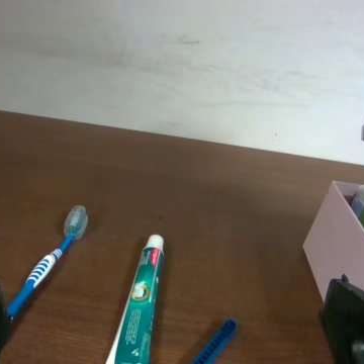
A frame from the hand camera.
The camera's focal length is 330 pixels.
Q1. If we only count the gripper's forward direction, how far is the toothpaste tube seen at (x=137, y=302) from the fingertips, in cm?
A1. 13.1cm.

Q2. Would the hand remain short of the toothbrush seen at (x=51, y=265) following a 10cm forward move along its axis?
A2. Yes.

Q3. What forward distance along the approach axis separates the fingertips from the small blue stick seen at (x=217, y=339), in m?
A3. 0.110m.

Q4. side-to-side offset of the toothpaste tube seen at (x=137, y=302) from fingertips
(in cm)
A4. 2.5cm to the left.

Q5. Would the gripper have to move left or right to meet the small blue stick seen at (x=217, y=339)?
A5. Right.

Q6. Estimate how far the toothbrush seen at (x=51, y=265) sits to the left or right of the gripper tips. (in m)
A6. 0.108m to the left.

